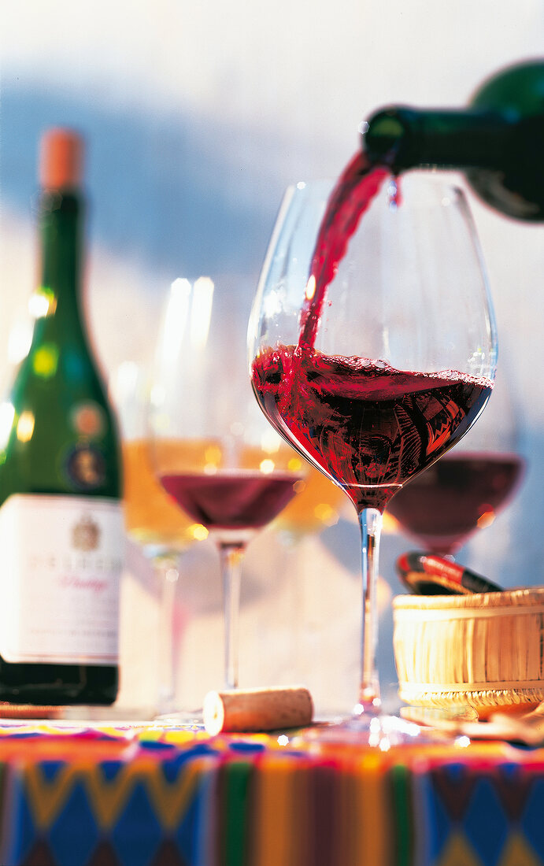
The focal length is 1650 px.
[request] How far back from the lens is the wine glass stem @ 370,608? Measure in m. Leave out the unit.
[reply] 0.688
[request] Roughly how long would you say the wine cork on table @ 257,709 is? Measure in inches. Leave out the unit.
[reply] 1.8
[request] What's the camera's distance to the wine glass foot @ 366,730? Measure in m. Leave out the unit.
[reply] 0.641
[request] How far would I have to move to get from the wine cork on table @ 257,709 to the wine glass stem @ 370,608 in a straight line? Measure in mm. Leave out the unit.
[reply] 63
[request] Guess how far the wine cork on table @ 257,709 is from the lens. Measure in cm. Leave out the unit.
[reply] 67.9
